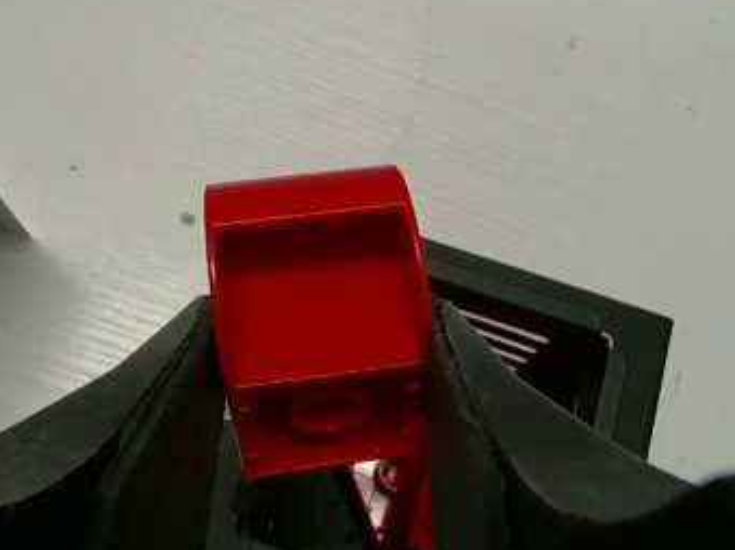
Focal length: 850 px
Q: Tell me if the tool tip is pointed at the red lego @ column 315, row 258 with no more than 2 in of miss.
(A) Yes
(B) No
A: A
